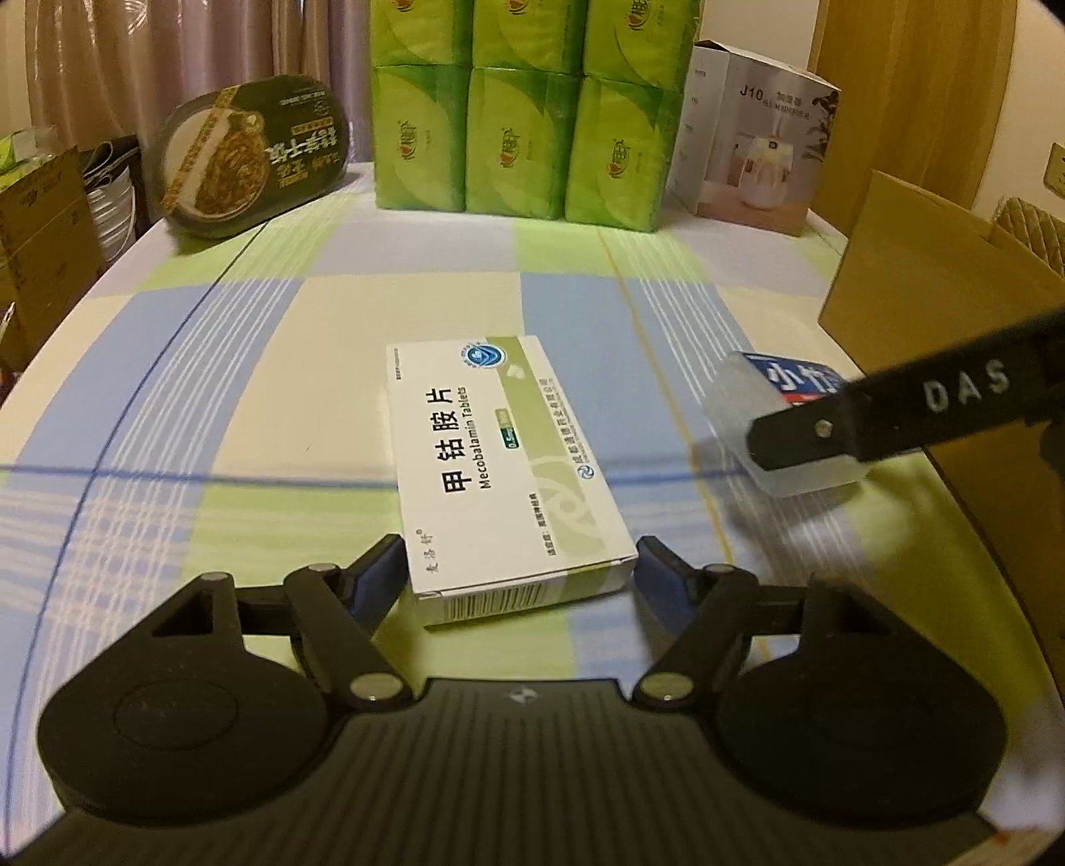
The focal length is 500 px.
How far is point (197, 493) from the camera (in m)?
0.18
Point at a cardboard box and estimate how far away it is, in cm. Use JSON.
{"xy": [512, 521], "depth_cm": 14.8}
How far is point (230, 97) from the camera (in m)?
0.29
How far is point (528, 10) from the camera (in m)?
0.27
